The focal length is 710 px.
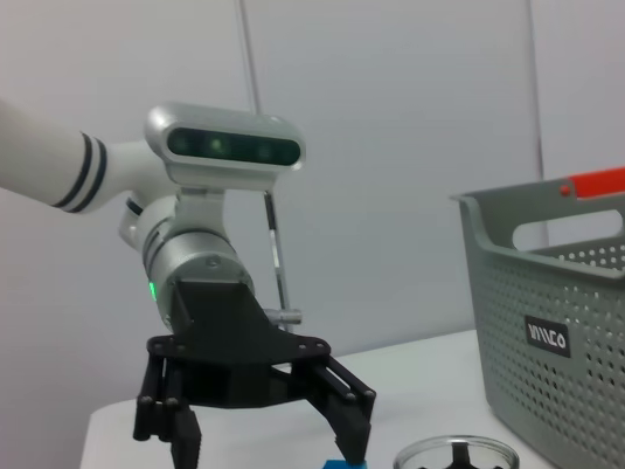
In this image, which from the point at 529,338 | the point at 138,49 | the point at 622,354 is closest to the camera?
the point at 622,354

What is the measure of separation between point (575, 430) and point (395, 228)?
0.439 m

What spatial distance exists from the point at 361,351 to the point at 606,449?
1.545ft

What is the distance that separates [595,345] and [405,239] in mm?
459

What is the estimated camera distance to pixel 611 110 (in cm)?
76.5

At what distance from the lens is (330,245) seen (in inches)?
34.01

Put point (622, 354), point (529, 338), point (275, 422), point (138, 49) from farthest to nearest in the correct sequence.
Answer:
1. point (138, 49)
2. point (275, 422)
3. point (529, 338)
4. point (622, 354)

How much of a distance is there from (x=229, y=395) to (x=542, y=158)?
0.619m

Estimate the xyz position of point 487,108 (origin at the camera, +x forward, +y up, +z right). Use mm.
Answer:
(877, 155, 216)

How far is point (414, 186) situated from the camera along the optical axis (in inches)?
34.36

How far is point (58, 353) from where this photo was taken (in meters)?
0.823

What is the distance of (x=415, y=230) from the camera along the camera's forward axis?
880 mm

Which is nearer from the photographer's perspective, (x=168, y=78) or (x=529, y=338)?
(x=529, y=338)

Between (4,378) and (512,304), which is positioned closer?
(512,304)

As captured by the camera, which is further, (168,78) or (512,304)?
(168,78)

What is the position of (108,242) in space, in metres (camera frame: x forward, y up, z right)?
(0.817, -0.010, -0.235)

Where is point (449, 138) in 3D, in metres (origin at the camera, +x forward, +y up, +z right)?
(0.873, 0.118, 0.168)

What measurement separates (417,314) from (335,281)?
0.116m

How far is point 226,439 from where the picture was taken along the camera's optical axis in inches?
25.69

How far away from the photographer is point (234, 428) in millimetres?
676

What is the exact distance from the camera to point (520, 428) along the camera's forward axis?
0.550m

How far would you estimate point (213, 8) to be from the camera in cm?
80.5

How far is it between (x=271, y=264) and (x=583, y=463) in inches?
18.41
